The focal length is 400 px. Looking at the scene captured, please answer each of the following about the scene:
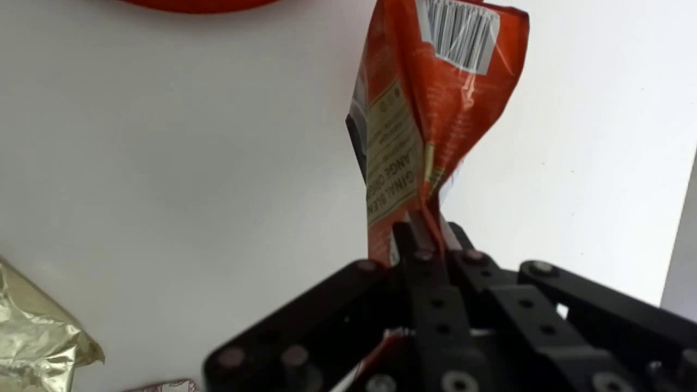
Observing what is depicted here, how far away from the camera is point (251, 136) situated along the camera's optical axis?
304 mm

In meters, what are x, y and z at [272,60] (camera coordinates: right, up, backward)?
(-0.054, 0.095, -0.276)

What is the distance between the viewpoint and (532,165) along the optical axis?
0.354 m

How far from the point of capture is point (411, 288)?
0.105 meters

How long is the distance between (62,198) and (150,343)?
178mm

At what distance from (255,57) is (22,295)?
282mm

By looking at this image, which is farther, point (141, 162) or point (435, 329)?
point (141, 162)

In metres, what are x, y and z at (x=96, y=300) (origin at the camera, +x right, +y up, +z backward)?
(-0.234, -0.095, -0.368)

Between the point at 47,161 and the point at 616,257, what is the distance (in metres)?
0.535

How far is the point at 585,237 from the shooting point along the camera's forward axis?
40.8 cm

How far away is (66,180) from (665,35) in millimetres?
468

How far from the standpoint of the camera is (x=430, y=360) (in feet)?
0.255

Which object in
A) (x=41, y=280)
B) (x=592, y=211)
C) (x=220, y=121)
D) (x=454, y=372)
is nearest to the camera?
(x=454, y=372)

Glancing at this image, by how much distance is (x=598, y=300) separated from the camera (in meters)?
0.107

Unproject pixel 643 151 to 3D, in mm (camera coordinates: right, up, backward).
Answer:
(263, 42, -360)

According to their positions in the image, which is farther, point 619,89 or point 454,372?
point 619,89

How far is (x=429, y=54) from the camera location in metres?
0.143

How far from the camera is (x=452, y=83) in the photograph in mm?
144

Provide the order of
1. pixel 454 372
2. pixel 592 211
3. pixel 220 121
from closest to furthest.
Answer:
pixel 454 372 < pixel 220 121 < pixel 592 211

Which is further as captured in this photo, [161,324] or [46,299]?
[161,324]

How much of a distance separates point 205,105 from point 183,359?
0.285 meters

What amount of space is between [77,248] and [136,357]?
0.147 m

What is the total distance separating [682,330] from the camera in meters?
0.096
